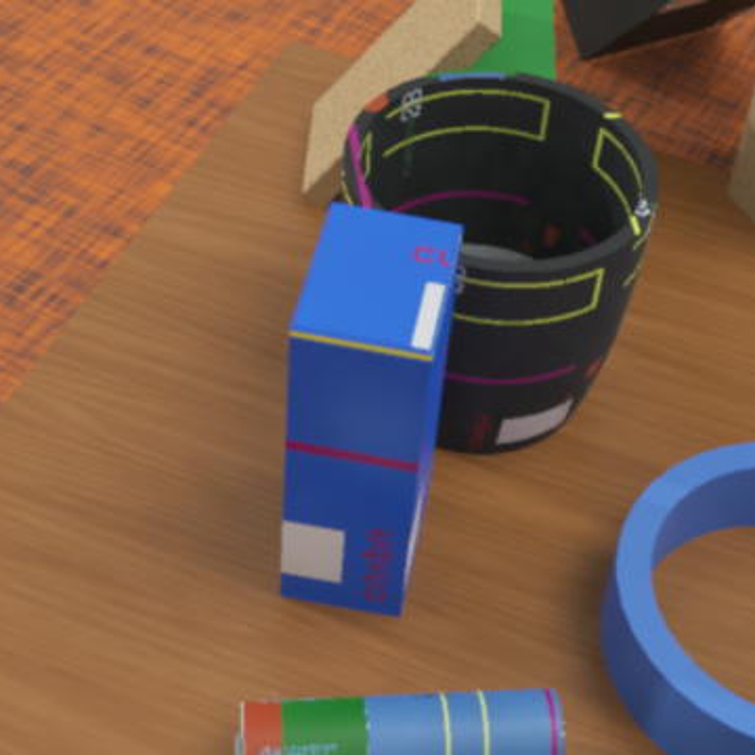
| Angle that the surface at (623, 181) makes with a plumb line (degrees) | 1 |
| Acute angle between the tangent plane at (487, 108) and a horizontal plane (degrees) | 89 |
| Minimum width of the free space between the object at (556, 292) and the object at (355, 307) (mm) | 7 |
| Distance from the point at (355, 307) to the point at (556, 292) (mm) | 66 |
